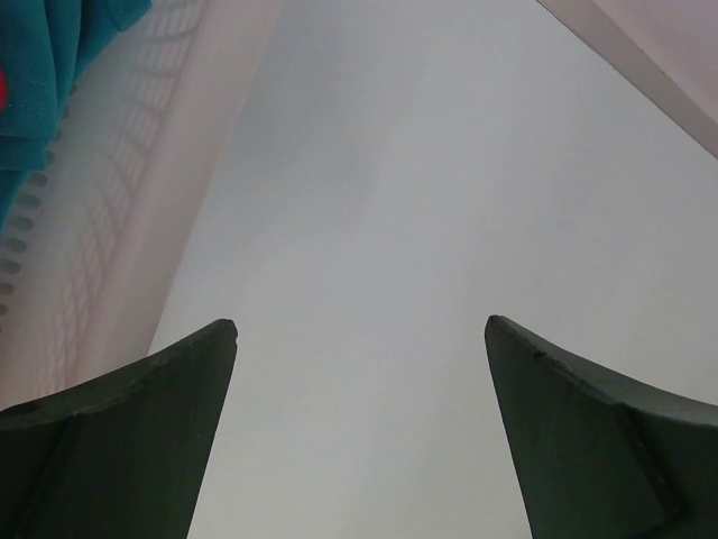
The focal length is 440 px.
In this picture, how far from the camera is the teal shirt located at [45, 56]? Use cm. Just the number.
=> 15.0
In this picture, how far from the camera is the spot at [691, 66]? Use cm. Just the number.
=> 30.1
In this picture, how far from the camera is the spot at [290, 438]? Use cm. Just the number.
=> 27.2
In this picture, how far from the camera is the spot at [427, 267]? Use cm. Just the number.
=> 27.4
